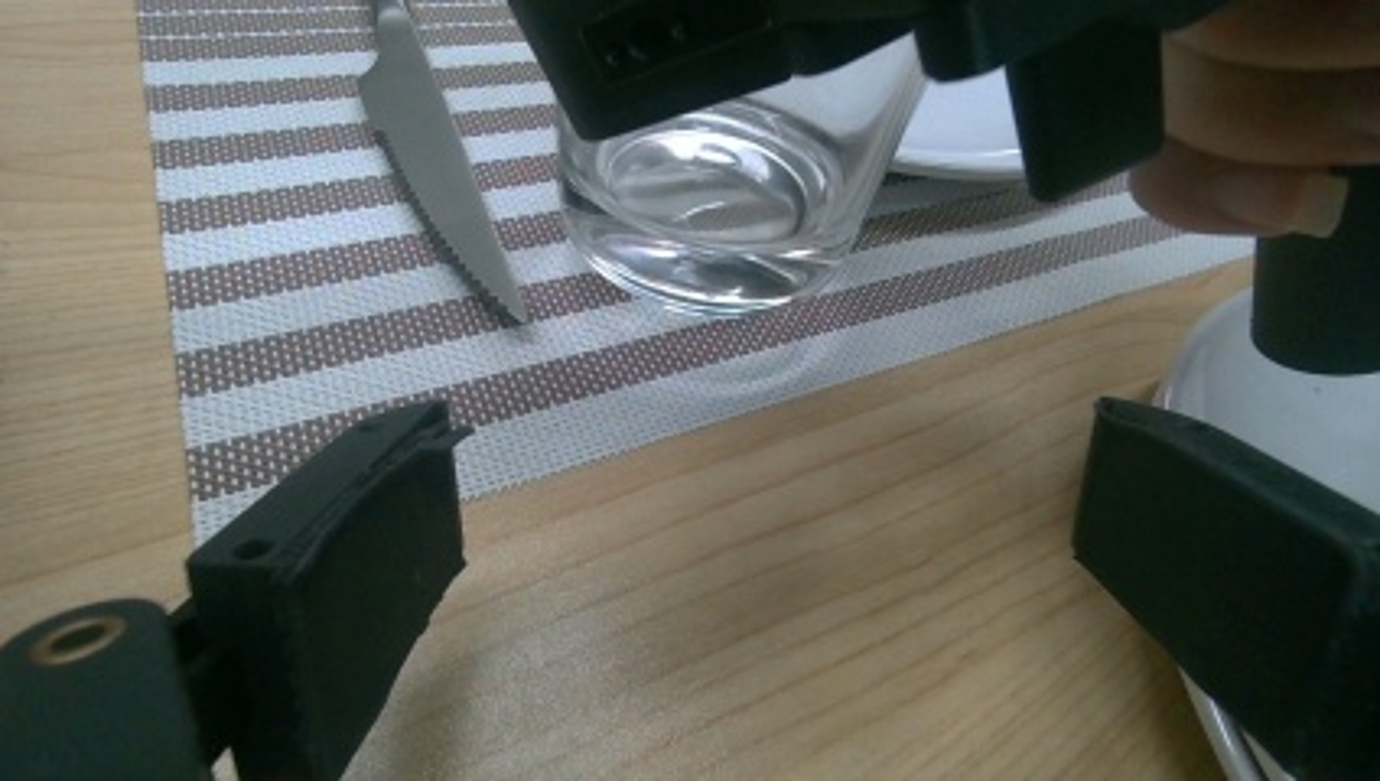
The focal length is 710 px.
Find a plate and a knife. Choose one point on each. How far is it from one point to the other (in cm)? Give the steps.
Plate: pixel (955, 109), depth ≈ 24.1 cm
Knife: pixel (398, 89), depth ≈ 18.8 cm
Gap in the image plane ≈ 17.0 cm
Depth gap = 24.1 - 18.8 = 5.3 cm
Distance = √(gap in the image plane² + depth gap²) = √(17.0² + 5.3²) = 17.8 cm
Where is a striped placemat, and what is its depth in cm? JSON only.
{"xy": [333, 327], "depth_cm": 14.4}
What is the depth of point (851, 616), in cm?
12.9
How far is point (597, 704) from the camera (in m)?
0.112
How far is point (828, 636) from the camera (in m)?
0.126
